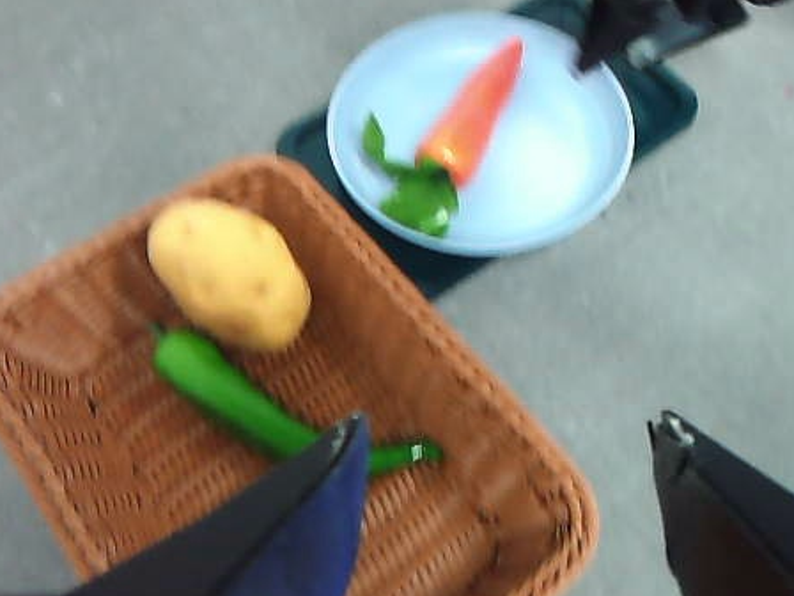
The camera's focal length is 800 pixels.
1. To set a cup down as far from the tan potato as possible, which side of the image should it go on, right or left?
right
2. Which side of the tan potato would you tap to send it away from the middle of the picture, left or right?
right
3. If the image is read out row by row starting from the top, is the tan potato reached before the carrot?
no
